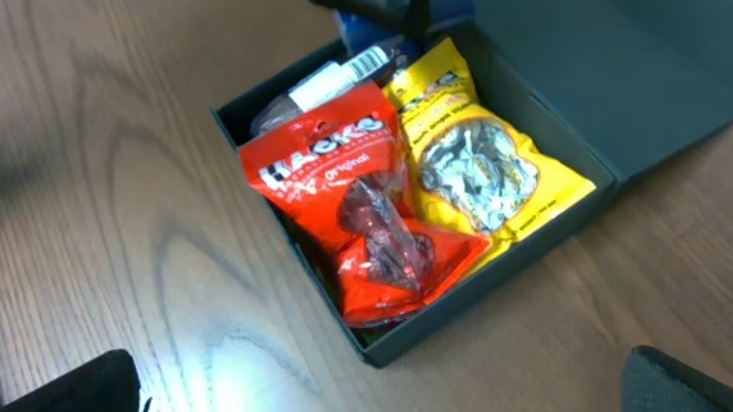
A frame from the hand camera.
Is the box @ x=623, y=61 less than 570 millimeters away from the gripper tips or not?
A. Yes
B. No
A
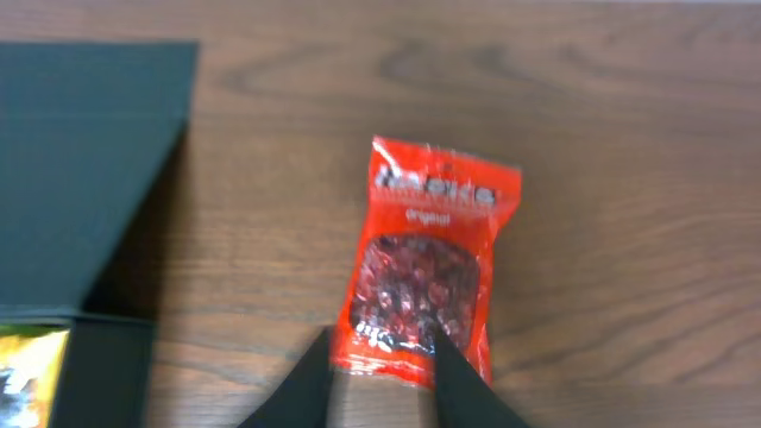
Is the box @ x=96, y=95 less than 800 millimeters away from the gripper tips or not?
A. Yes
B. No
A
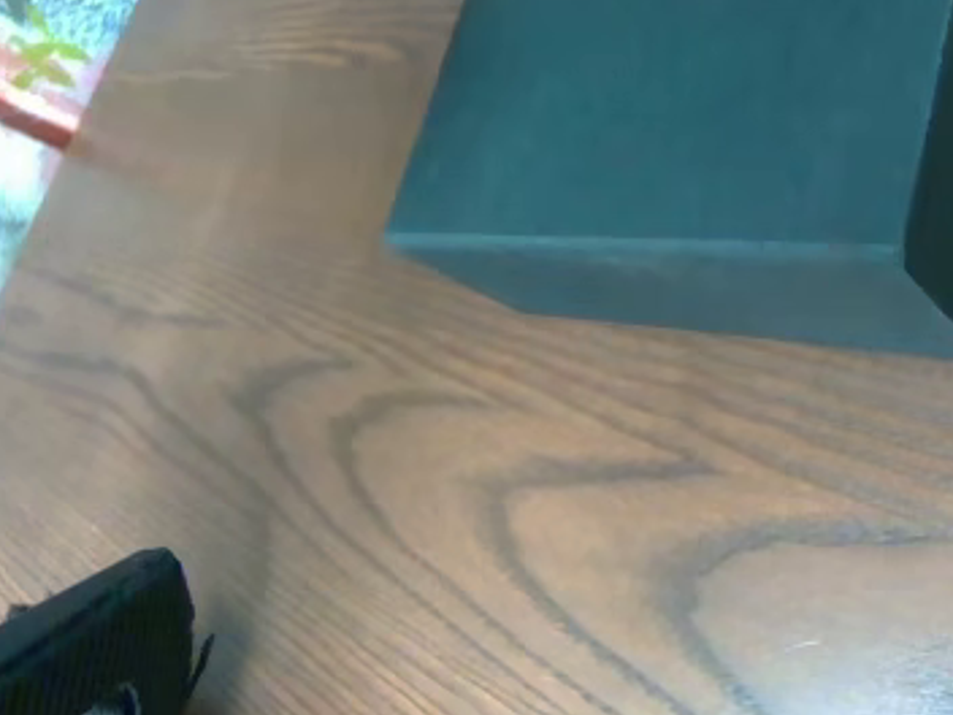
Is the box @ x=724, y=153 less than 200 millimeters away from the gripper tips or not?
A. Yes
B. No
A
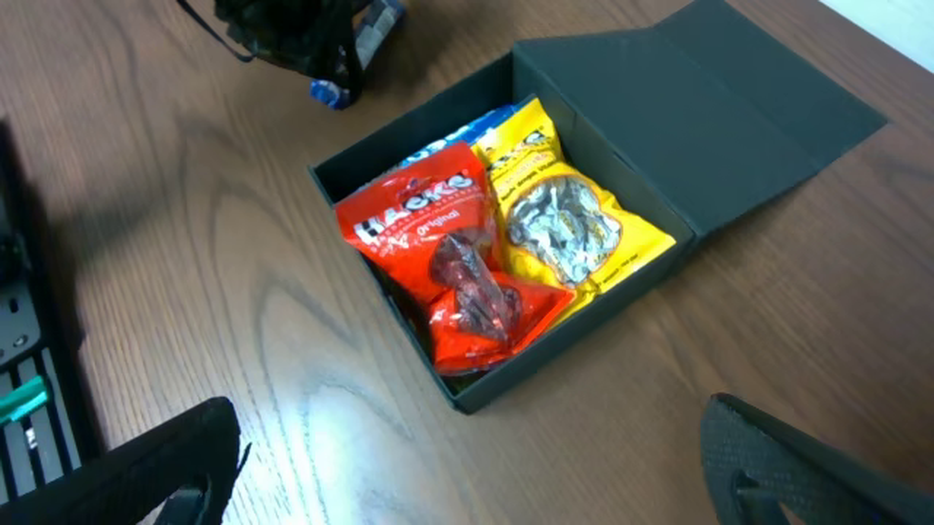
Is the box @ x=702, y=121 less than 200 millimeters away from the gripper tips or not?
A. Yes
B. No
B
